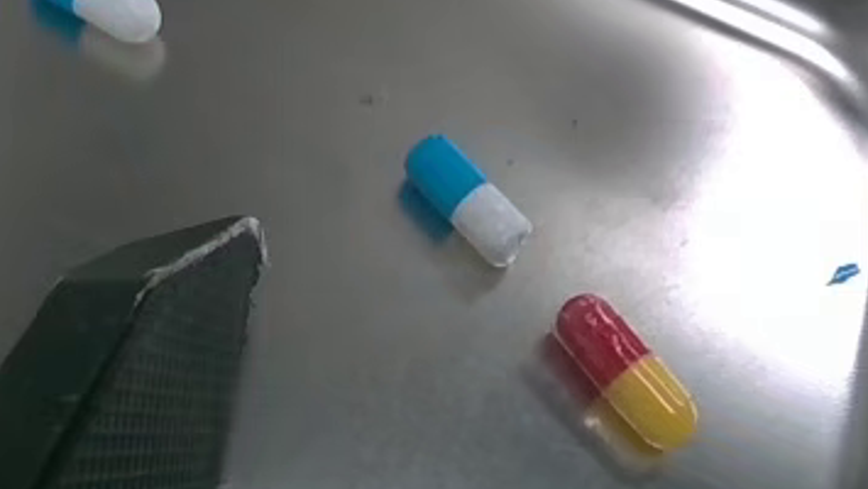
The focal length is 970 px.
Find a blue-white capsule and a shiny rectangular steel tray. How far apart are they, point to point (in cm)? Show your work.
Blue-white capsule: at (443, 172), depth: about 12.1 cm
Shiny rectangular steel tray: at (732, 42), depth: about 15.4 cm
Offset across the image: about 4.8 cm
Depth offset = 15.4 - 12.1 = 3.3 cm
Total distance = sqrt(offset across the image^2 + depth offset^2) = sqrt(4.8^2 + 3.3^2) = 5.8 cm
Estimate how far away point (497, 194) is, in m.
0.120
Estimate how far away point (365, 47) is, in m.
0.136
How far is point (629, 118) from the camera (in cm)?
14.0
